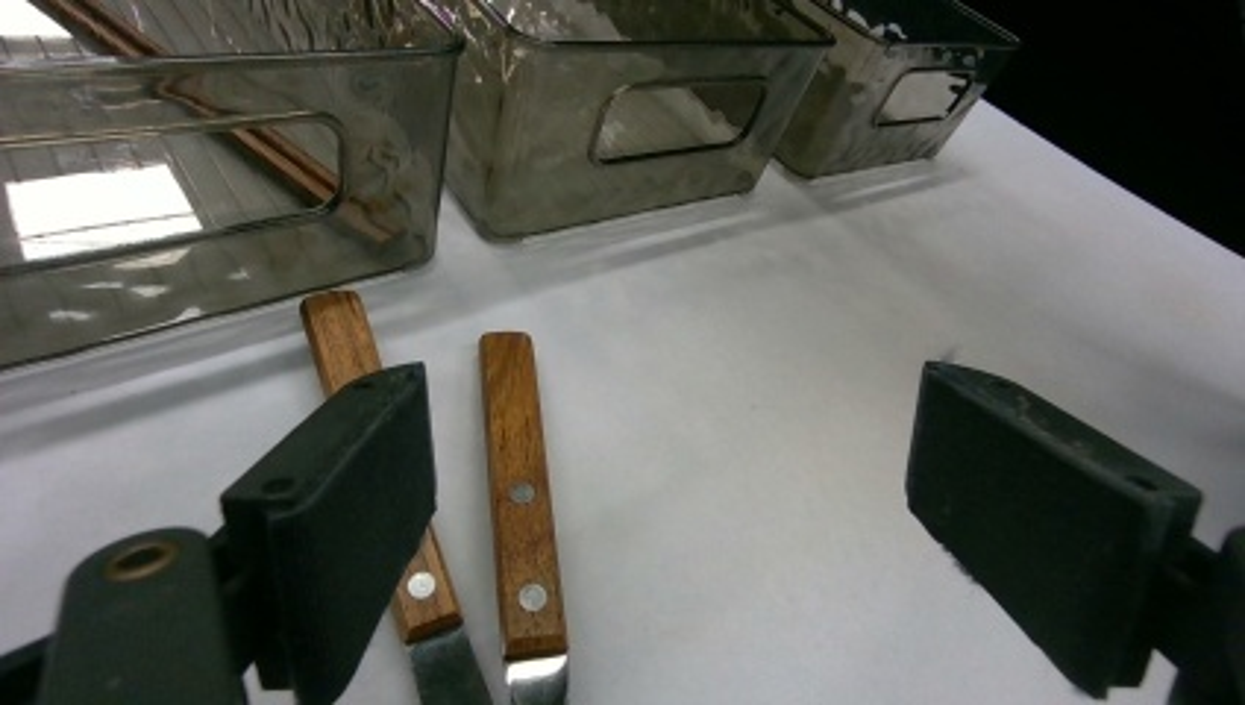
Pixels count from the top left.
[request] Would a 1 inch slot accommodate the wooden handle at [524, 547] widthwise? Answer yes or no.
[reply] yes
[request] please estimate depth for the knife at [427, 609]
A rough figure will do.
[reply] 14 centimetres from the camera.
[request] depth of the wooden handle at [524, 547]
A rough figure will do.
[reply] Approximately 14 centimetres.
